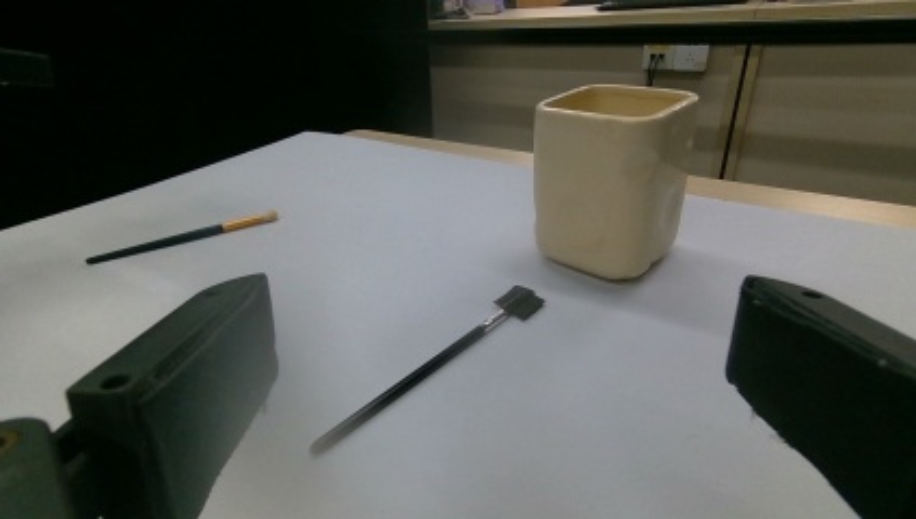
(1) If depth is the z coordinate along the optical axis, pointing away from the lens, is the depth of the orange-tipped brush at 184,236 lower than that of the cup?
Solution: No
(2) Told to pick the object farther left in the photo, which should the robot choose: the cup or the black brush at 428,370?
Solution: The black brush
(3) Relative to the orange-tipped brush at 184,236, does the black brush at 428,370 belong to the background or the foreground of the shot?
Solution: The foreground
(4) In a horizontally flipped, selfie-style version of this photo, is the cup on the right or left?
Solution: Left
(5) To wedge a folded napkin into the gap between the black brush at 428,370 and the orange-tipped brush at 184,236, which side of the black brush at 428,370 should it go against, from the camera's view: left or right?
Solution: Left
